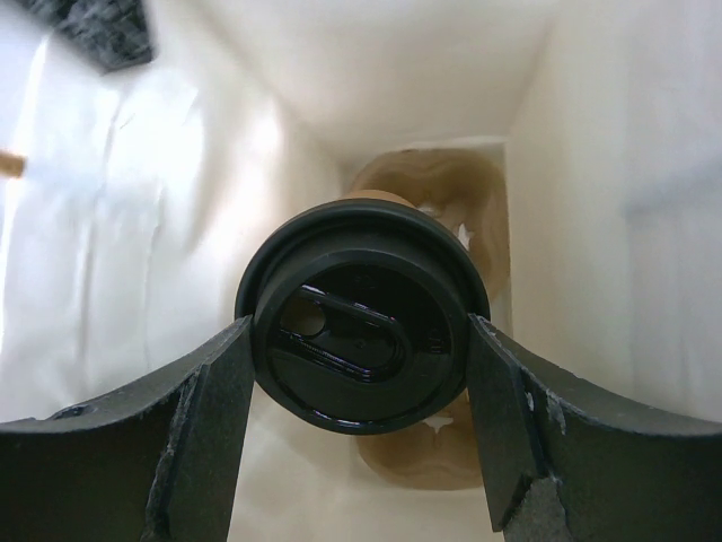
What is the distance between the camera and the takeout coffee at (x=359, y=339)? 0.144 metres
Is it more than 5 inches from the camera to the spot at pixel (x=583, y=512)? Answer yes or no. no
